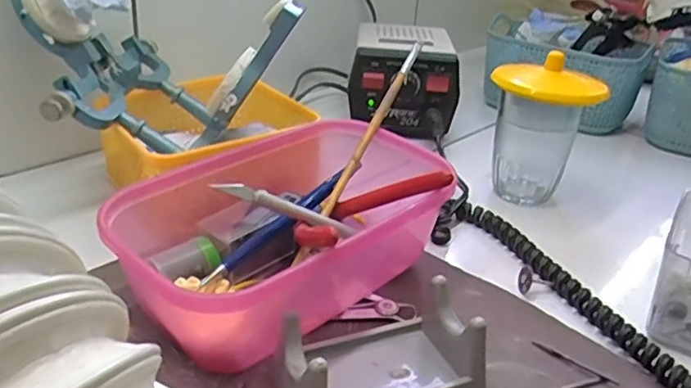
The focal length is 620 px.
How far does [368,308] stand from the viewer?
35.5cm

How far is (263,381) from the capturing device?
305 millimetres

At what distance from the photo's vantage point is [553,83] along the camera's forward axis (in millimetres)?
447

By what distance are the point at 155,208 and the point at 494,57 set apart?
0.435 m

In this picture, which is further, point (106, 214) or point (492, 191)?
point (492, 191)

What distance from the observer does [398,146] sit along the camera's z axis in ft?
1.331

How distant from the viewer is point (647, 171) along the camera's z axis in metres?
0.631

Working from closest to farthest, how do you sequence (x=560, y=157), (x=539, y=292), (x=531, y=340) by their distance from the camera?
1. (x=531, y=340)
2. (x=539, y=292)
3. (x=560, y=157)

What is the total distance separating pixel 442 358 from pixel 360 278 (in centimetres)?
7.3

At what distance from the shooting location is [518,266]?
16.35 inches

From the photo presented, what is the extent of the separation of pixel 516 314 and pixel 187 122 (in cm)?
28.3

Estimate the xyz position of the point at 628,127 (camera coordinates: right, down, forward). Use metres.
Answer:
(0.310, -0.073, 0.677)

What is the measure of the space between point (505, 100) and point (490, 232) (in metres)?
0.101

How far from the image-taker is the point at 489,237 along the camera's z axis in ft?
1.453

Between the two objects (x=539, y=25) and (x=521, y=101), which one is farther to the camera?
(x=539, y=25)

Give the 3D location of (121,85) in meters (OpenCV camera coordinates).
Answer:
(-0.159, -0.077, 0.439)

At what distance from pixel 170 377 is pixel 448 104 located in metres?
0.370

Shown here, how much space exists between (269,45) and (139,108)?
12.9 cm

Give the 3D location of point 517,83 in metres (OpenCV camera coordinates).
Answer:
(0.126, -0.081, 0.453)

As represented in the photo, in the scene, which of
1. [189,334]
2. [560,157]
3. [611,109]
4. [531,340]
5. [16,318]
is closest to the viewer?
[16,318]

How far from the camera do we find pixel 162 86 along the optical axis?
1.578 feet

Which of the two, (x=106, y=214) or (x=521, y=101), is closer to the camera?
(x=106, y=214)

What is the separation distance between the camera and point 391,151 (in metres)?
0.410
